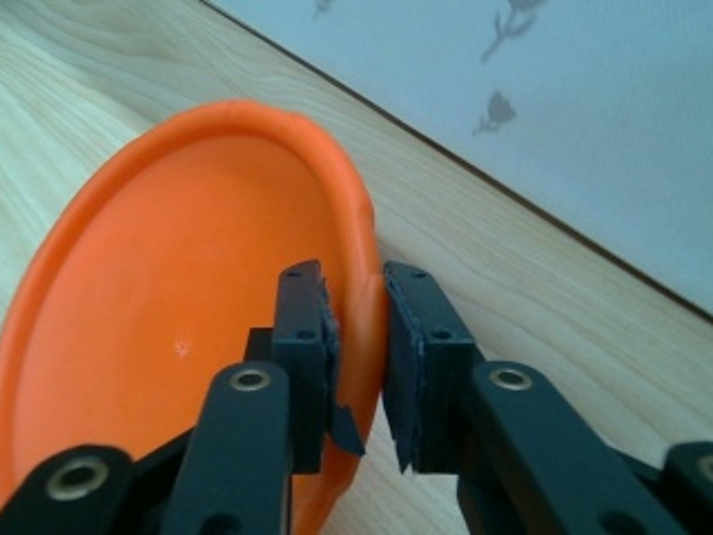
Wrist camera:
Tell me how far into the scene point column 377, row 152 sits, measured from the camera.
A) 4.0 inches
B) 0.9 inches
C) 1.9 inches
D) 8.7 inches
D)

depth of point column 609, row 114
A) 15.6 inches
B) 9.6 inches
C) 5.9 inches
C)

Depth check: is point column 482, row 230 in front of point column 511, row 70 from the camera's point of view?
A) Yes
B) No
B)

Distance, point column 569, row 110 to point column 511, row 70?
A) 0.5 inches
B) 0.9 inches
B)

